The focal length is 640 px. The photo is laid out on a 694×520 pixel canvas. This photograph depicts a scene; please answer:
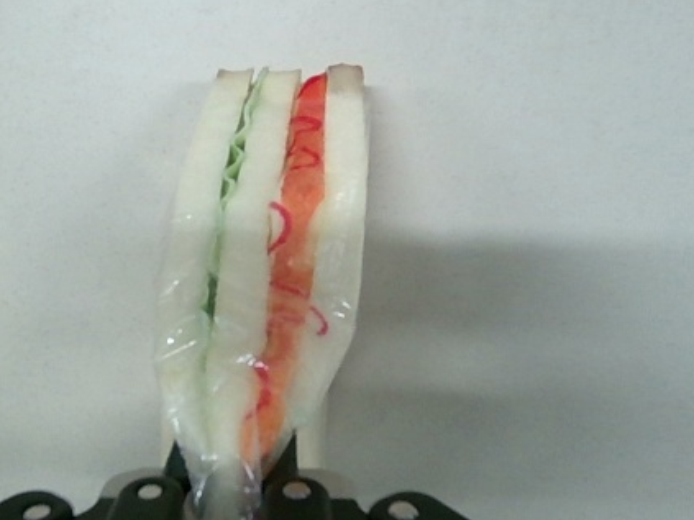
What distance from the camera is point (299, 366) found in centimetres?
14.7

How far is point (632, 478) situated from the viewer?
0.249m

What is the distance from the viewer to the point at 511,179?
225 mm

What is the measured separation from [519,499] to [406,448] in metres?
0.047

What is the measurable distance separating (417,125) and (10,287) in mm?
157

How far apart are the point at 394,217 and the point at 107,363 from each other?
118 mm

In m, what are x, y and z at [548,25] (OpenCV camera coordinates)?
(0.067, -0.079, 0.217)

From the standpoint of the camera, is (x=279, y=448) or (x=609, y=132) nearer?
(x=279, y=448)

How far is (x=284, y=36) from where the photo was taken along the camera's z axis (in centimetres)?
21.2

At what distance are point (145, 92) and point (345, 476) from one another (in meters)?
0.158

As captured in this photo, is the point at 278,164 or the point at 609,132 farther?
the point at 609,132

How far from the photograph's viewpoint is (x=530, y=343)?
0.777 ft

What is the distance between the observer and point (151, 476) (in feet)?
0.396

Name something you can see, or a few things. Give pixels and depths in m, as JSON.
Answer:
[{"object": "tray floor", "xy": [581, 81], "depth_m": 0.221}]

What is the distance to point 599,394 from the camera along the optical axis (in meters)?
0.242

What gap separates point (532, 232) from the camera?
22.9 centimetres

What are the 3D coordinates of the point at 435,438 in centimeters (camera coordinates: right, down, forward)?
(3.2, 6.6, 24.1)

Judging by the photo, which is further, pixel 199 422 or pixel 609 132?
pixel 609 132
